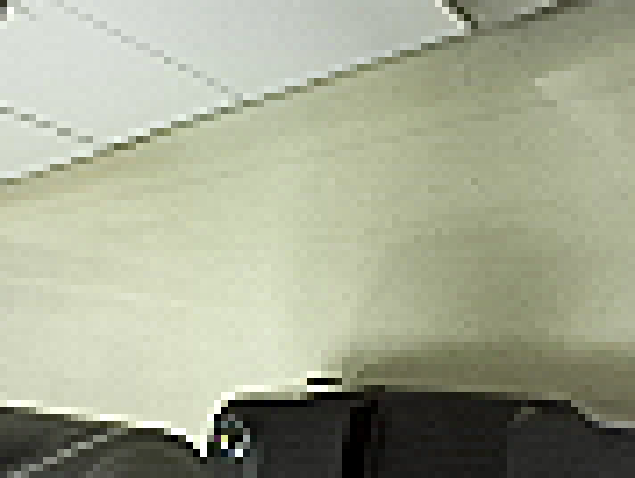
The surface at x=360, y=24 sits 95 centimetres from the camera.
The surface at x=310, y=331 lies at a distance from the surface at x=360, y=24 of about 52 centimetres.
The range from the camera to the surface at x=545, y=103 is 94 centimetres.
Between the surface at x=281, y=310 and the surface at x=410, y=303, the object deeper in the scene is the surface at x=281, y=310.
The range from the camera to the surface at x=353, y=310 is 109 centimetres.
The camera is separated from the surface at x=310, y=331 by 114 centimetres.
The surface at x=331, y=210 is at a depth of 117 centimetres.
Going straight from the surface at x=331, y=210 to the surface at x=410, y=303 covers 25 centimetres.
